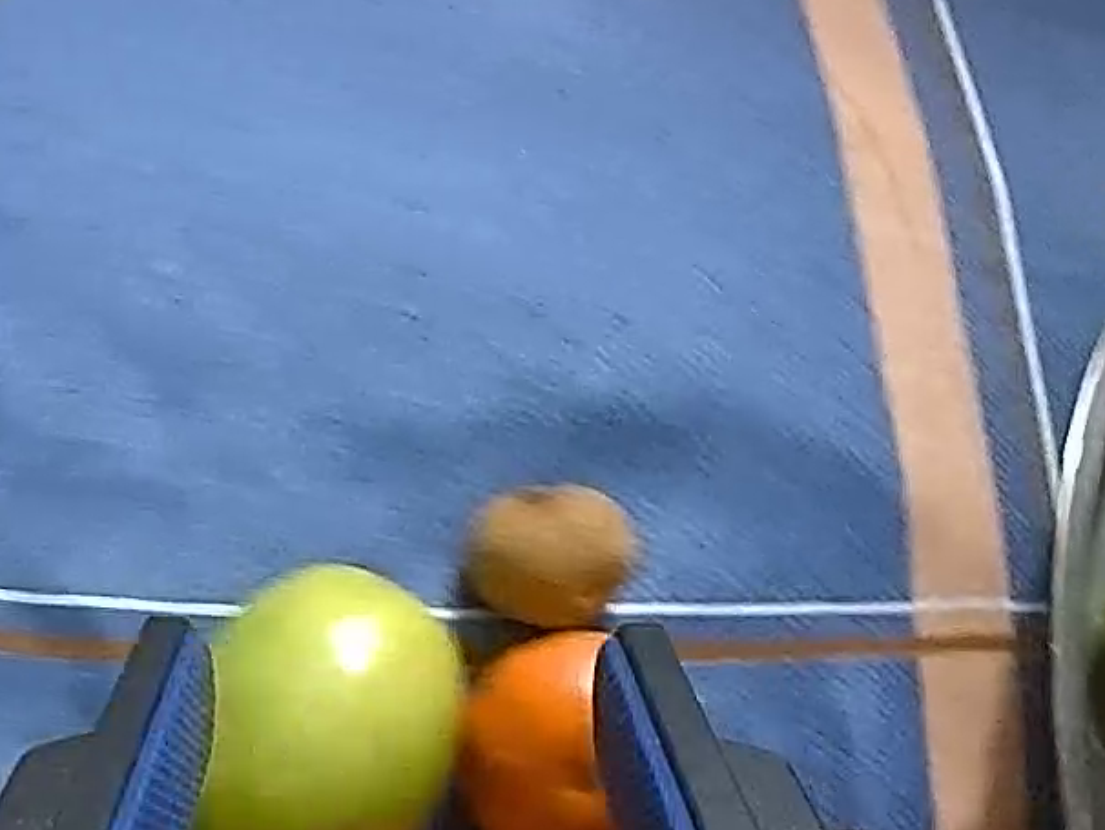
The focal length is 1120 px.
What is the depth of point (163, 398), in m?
0.190
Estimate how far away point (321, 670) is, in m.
0.144
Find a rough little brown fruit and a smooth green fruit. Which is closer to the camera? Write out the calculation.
Rough little brown fruit: at (547, 549), depth ≈ 17.1 cm
Smooth green fruit: at (329, 756), depth ≈ 13.9 cm
Compare the depths: 13.9 < 17.1
Answer: smooth green fruit
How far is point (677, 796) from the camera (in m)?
0.087
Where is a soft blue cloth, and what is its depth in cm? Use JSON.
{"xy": [372, 161], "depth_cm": 21.5}
